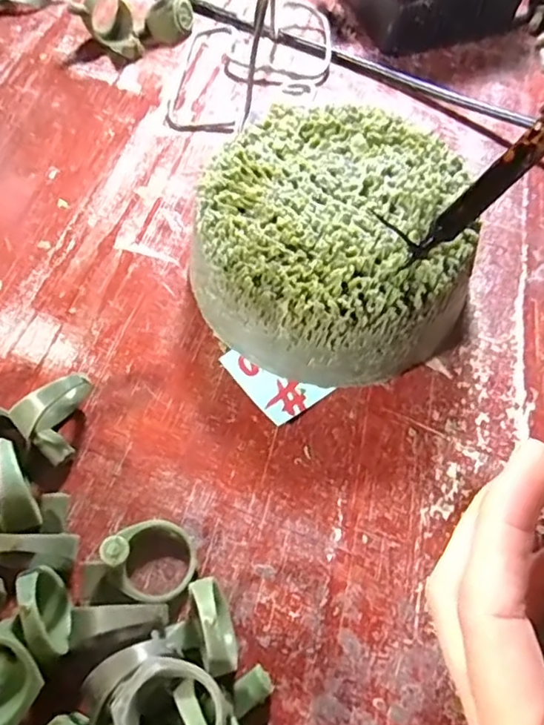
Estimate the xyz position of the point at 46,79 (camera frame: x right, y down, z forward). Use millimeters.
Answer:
(-117, -146, 292)

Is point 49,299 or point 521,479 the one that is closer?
point 521,479

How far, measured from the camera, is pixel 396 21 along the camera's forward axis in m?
0.279

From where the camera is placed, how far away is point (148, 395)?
214 millimetres

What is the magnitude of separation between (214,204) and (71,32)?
0.185m

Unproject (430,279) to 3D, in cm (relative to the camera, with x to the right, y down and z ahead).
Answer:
(5.3, -2.8, 18.7)

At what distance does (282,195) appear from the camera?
0.200m

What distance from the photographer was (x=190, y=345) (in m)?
0.223

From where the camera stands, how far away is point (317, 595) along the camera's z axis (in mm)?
183

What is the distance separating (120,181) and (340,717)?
23.0cm

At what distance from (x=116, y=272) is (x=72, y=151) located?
0.076m

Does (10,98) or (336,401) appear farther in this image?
(10,98)

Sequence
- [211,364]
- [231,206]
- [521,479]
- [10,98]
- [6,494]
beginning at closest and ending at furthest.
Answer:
[521,479] < [6,494] < [231,206] < [211,364] < [10,98]

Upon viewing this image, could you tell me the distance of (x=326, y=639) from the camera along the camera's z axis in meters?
0.177

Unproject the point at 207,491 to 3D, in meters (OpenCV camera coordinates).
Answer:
(-0.023, 0.045, 0.197)

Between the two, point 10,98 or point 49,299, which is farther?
point 10,98

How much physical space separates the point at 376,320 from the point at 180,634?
115 millimetres

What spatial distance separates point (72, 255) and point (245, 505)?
13.1 centimetres

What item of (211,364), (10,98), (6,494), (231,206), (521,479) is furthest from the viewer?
(10,98)

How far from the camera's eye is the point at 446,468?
0.201 metres

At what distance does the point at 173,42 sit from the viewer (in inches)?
12.03

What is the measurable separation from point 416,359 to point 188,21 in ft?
0.735

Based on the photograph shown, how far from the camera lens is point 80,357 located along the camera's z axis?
22.1 cm
